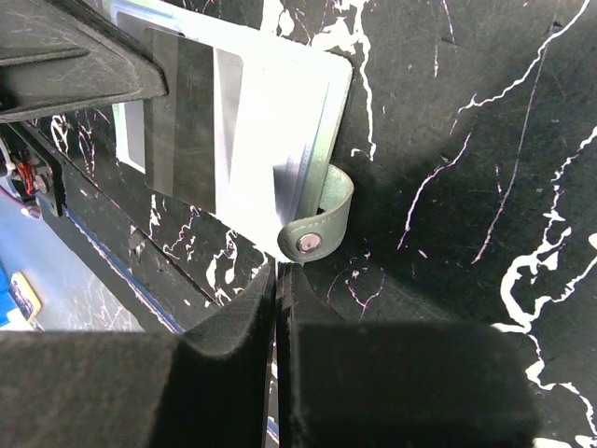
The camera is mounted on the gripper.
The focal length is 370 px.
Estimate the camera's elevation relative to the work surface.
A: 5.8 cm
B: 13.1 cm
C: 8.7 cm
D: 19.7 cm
B
